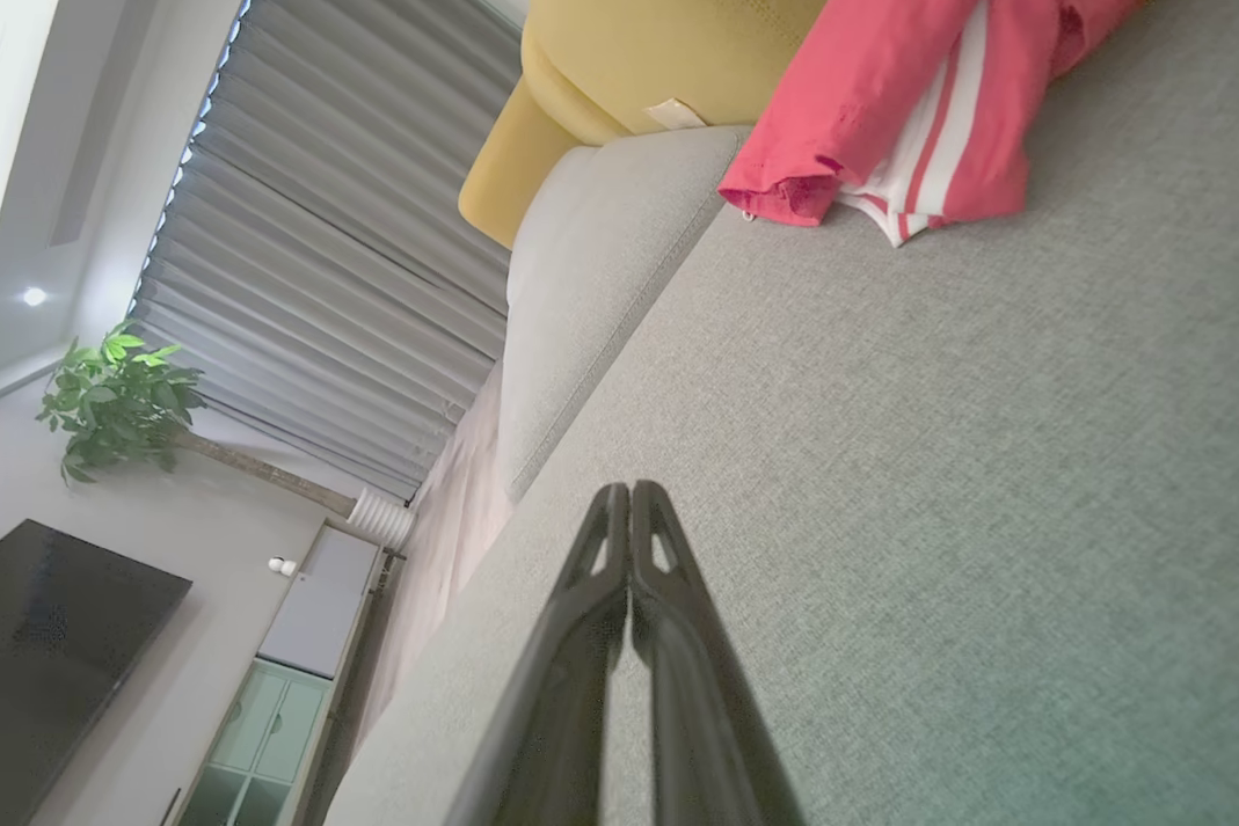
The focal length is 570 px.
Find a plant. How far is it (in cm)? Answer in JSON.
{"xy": [119, 402], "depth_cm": 288.0}
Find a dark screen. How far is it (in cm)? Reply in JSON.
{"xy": [11, 664], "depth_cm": 191.7}
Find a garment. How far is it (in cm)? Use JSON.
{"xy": [902, 97], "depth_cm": 18.0}
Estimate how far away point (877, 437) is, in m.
0.18
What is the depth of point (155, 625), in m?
2.36
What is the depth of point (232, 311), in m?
3.59
